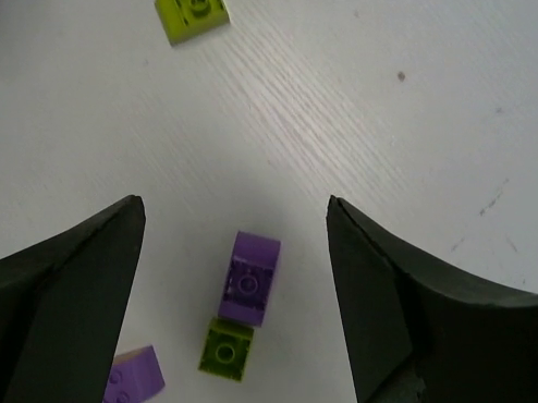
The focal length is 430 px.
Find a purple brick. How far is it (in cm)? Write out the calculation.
Position in the image: (256, 253)
Opposite edges: (239, 321), (259, 236)
Size in the image = sqrt((259 - 239)^2 + (321 - 236)^2) = 87 px
Real size ≈ 6.0 cm
Depth = focal length * real size / size in the image = 430 * 6.0 / 87 = 29.7 cm
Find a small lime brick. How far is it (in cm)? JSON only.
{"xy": [191, 8], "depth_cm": 29.7}
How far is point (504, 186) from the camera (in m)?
0.303
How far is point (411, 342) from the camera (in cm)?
7.3
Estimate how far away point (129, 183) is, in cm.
31.9
